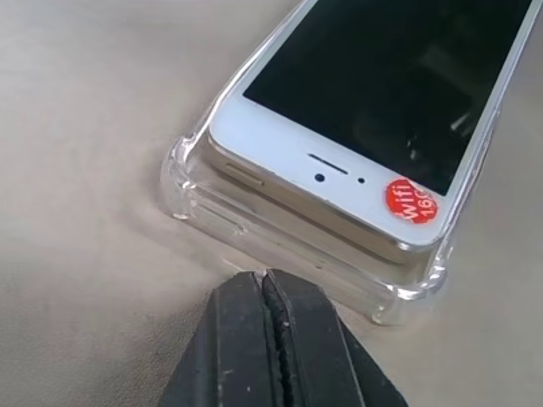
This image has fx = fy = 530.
Which half of the photo should I crop off to keep the white smartphone, right or left?
Left
Should a planner that only sees the right half of the picture be able to grasp the white smartphone?
Yes
